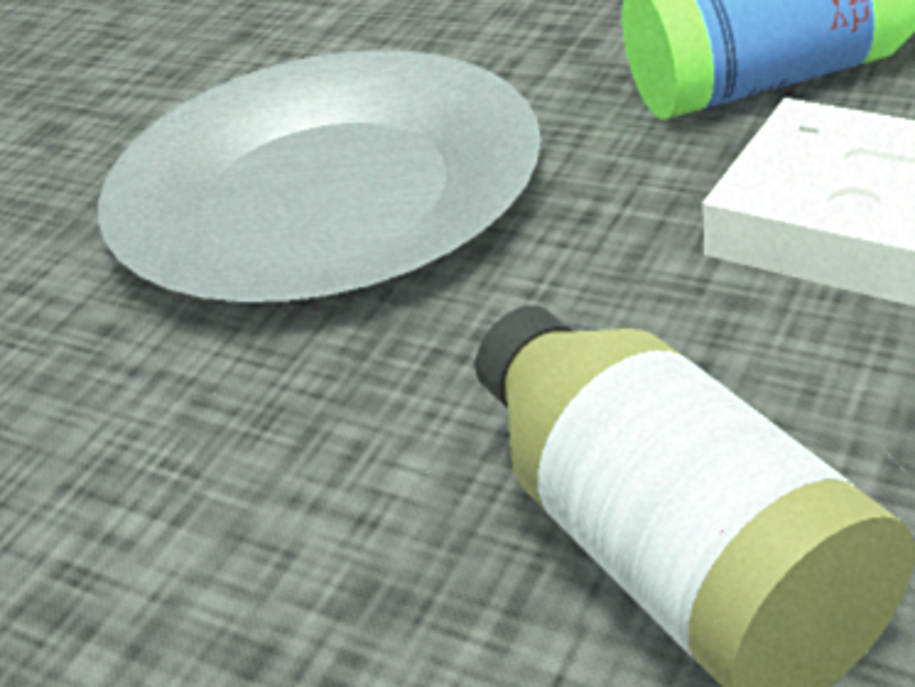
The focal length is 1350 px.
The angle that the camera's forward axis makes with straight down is 50 degrees.
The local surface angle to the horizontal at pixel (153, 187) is 19 degrees.
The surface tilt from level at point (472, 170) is 23 degrees.
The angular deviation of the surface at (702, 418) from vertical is 82 degrees.
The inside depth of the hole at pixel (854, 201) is 0.3 centimetres.
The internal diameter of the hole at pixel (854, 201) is 1.7 centimetres.
